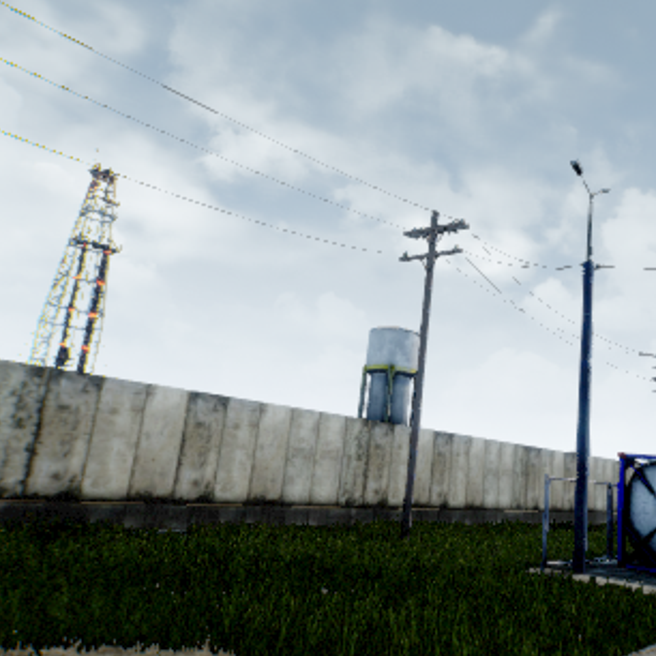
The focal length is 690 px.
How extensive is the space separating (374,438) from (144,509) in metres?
8.64

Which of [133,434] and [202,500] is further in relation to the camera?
[202,500]

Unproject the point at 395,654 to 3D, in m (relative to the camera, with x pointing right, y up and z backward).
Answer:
(0.76, -3.39, -7.29)

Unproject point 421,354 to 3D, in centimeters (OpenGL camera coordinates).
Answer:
(284, -79, -1986)

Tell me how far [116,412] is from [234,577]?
25.3ft

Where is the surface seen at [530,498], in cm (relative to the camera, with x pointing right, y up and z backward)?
(970, -804, -3163)

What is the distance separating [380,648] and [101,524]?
12095 mm

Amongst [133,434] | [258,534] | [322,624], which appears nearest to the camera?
[322,624]

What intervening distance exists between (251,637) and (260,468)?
13.3m

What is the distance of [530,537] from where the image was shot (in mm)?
21423

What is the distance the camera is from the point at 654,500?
17689mm

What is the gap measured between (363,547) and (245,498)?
558cm

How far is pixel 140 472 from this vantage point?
61.3 ft

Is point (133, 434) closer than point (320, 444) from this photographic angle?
Yes

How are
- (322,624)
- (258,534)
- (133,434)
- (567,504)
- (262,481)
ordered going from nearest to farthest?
(322,624), (258,534), (133,434), (262,481), (567,504)

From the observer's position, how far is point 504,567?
1634 centimetres

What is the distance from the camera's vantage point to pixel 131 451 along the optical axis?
730 inches

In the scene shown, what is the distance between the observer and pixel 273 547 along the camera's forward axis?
48.8 ft

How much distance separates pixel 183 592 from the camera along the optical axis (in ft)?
36.3

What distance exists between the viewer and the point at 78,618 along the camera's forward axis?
28.7ft

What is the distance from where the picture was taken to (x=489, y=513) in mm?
29190

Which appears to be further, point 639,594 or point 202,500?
point 202,500

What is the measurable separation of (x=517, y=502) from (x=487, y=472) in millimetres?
2903
